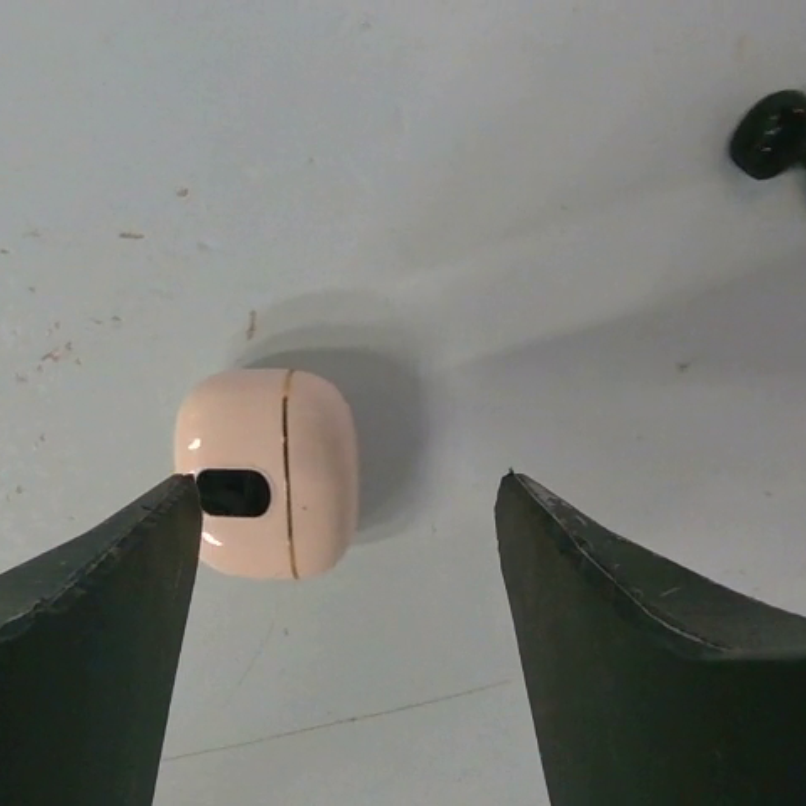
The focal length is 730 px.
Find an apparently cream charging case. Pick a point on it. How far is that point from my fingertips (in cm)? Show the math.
Where the fingertips would meet: pixel (347, 489), depth ~ 14.9 cm
Apparently cream charging case: pixel (267, 445), depth ~ 17.0 cm
Ahead = object depth - fingertip depth = 17.0 - 14.9 = 2.1 cm
Right of the fingertips ~ -1.9 cm
Down from the fingertips ~ -0.8 cm
Distance = sqrt(ahead**2 + right**2 + down**2) = sqrt(2.1**2 + (-1.9)**2 + (-0.8)**2) = 2.9 cm
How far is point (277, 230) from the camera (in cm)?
17.7
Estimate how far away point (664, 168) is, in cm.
16.5
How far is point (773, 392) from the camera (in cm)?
17.6
